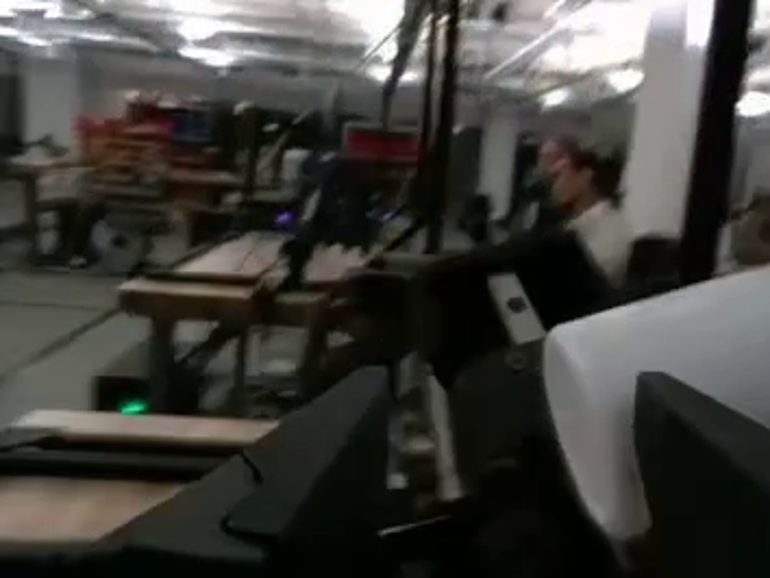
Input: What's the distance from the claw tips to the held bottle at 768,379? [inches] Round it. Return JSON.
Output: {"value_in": 2}
